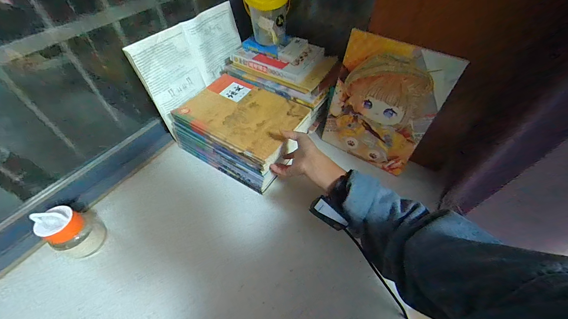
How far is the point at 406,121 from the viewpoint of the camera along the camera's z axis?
56.5 centimetres

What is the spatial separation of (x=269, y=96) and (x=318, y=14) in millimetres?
407

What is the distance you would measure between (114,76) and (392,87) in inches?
26.59

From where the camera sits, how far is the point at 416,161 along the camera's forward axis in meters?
0.655

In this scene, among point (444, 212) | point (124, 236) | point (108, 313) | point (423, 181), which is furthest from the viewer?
point (423, 181)

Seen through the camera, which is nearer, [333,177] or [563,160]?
[563,160]

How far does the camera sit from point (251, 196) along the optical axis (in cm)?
60.8

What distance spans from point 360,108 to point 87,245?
2.270ft

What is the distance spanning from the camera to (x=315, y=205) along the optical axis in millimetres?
424

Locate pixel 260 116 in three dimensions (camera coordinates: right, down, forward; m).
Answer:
(-0.060, -0.111, 0.626)

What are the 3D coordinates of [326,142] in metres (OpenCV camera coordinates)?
(0.125, -0.051, 0.722)

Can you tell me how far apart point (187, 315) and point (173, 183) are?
300 millimetres

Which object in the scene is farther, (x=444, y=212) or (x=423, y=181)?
(x=423, y=181)

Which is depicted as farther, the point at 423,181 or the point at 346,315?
the point at 423,181

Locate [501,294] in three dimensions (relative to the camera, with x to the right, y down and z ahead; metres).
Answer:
(0.198, 0.124, 0.222)

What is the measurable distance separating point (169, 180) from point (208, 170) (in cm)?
9.9

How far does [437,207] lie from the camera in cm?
60.3

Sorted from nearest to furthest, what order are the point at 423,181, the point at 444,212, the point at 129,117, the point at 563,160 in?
the point at 563,160 < the point at 444,212 < the point at 423,181 < the point at 129,117

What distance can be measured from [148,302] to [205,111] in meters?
0.438

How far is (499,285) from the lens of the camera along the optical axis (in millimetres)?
230

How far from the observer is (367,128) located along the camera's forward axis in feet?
2.054

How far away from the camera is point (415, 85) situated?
517mm

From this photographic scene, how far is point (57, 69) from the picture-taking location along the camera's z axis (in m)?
0.519
